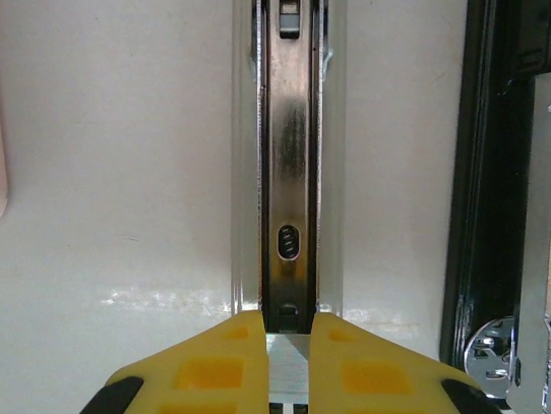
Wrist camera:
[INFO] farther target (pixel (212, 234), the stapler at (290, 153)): Pixel (212, 234)
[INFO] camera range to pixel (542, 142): 0.098 m
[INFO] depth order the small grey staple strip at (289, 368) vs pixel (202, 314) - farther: Pixel (202, 314)
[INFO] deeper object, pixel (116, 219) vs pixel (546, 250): Pixel (116, 219)
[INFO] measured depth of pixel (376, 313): 0.133 m
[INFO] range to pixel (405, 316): 0.133 m
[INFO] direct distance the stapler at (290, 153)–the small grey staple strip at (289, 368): 0.053 m
